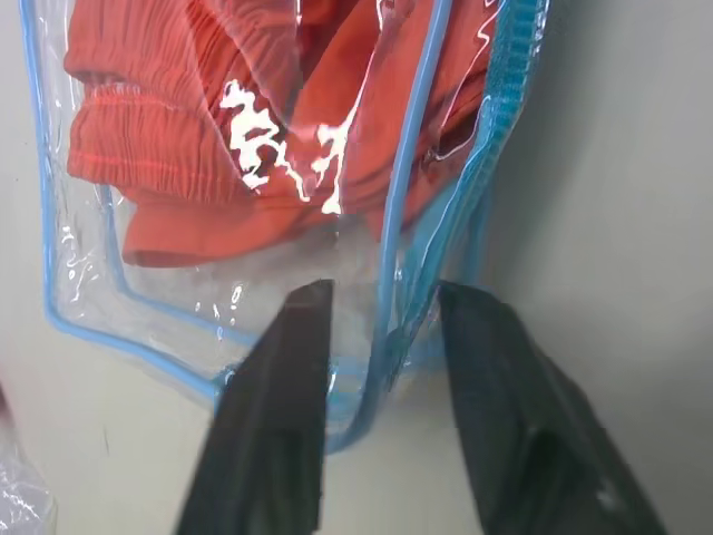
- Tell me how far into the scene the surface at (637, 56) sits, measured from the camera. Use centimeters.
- around 8cm
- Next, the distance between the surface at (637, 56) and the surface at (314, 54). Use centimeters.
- around 7cm
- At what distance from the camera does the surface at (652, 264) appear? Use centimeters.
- around 9cm
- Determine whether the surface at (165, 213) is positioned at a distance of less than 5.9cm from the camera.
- no
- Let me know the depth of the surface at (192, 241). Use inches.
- around 6in
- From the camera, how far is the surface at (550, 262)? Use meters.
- around 0.10m
